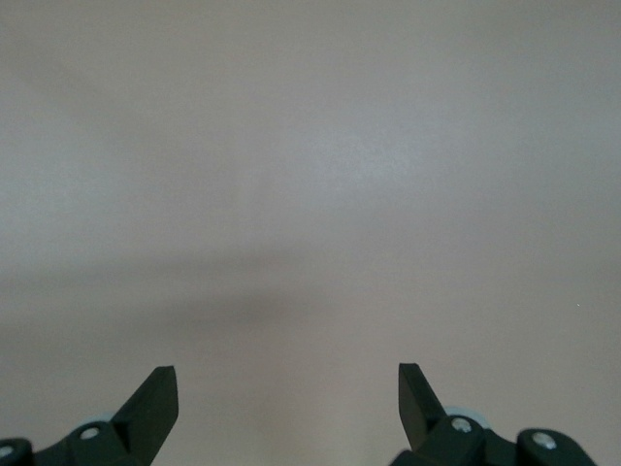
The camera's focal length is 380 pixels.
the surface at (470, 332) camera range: 649 mm
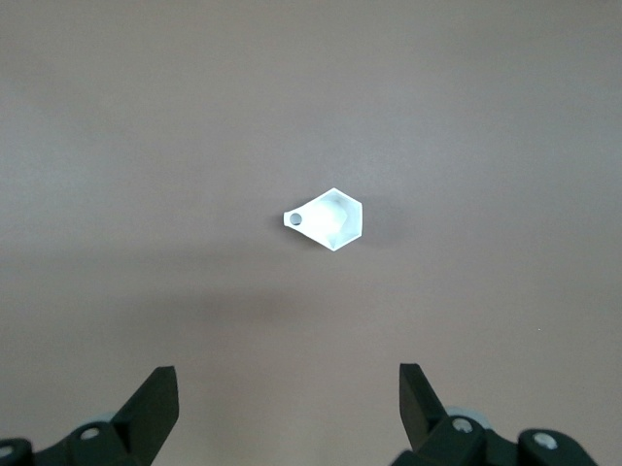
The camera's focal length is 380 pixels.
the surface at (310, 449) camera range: 662 mm
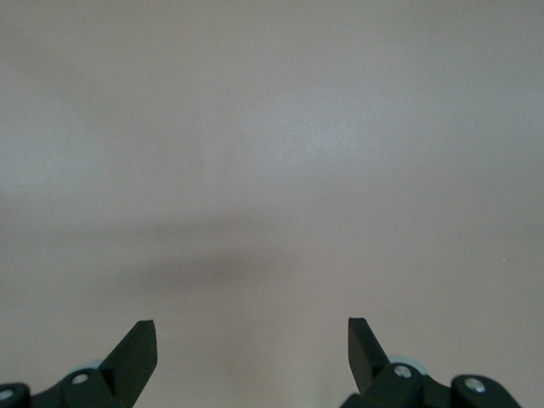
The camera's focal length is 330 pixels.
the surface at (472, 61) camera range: 592 mm
